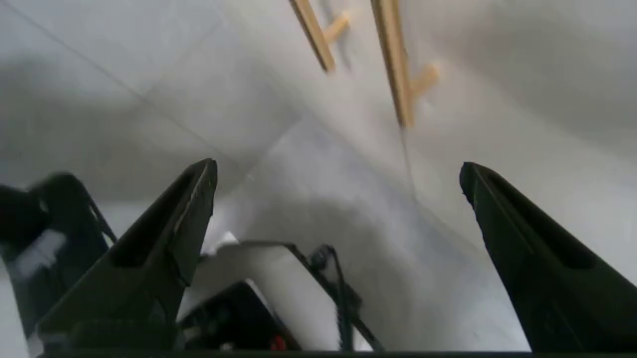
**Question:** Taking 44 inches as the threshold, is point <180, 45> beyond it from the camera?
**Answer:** no

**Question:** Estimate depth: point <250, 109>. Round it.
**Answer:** About 30 inches.

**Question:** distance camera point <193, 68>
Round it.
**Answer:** Approximately 24 inches.

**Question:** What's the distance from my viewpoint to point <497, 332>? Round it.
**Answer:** 25 inches or so.

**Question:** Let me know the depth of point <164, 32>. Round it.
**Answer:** Approximately 21 inches.

